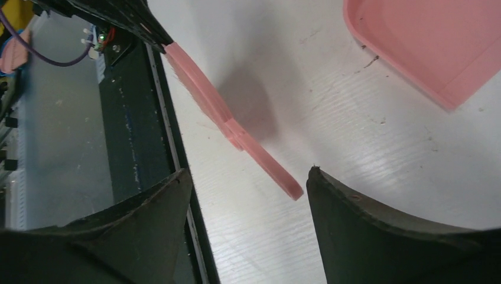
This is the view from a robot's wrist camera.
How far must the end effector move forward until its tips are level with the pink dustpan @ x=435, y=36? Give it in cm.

Still 11.3 cm.

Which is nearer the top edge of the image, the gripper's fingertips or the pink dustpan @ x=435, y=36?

The pink dustpan @ x=435, y=36 is nearer the top of the image than the gripper's fingertips.

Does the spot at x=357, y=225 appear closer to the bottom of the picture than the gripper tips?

Yes.

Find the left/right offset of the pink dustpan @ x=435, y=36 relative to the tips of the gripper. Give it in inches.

5.9 in to the right, approximately.

